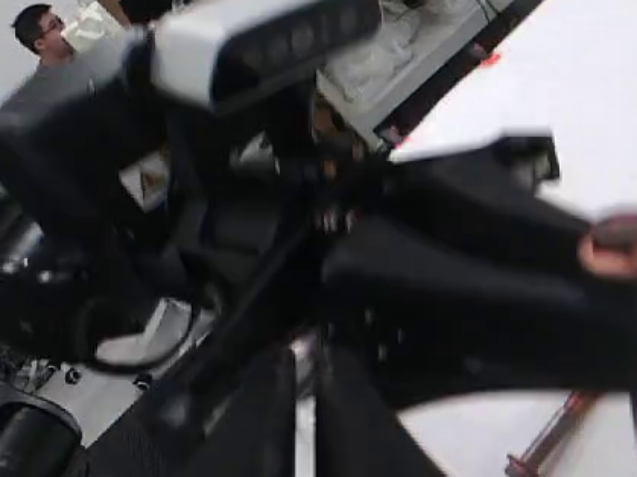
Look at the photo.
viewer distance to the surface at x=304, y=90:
8.3 inches
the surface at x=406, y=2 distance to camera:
104.4 inches
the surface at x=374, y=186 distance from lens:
7.5 inches
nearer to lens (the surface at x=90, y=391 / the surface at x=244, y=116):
The surface at x=244, y=116
